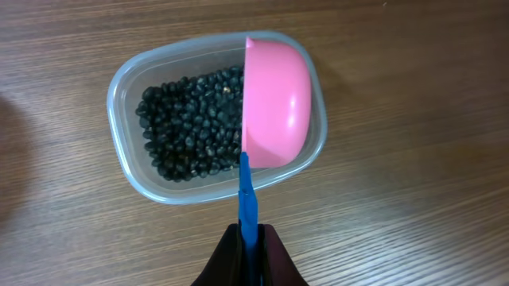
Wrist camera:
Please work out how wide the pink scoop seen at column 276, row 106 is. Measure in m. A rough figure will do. 0.03 m
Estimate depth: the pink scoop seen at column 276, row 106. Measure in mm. 117 mm
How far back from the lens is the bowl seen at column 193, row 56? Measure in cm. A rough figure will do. 20 cm
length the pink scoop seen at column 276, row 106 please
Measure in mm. 62 mm
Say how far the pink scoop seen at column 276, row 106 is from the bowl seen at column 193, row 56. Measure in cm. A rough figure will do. 11 cm
